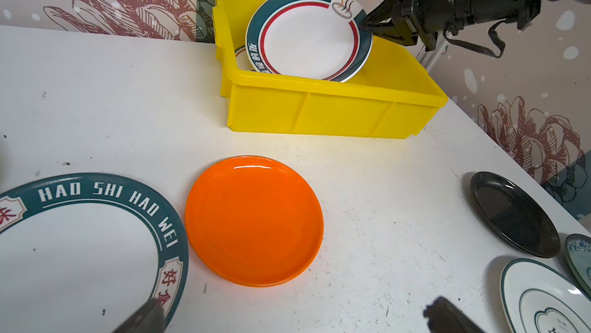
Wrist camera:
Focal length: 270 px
The real-world width of the glossy round orange plate is close to 15.1 centimeters.
The segment joining the glossy round orange plate @ (254, 219) and the bright yellow rectangular plastic bin @ (323, 111) has a length of 18.4 centimeters.
